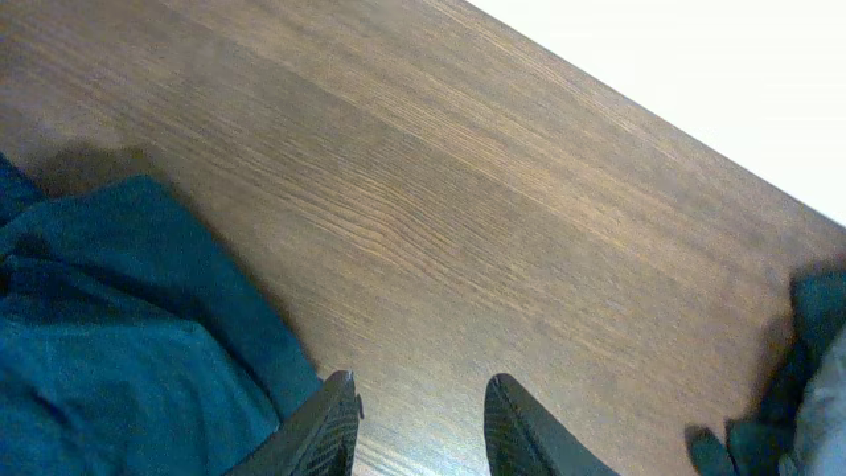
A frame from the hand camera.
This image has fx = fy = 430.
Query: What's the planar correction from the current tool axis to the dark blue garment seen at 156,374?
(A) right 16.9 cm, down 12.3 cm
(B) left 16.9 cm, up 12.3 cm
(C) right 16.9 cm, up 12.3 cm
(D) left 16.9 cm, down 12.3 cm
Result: (D) left 16.9 cm, down 12.3 cm
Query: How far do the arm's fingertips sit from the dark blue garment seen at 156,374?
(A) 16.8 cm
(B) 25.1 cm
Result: (B) 25.1 cm
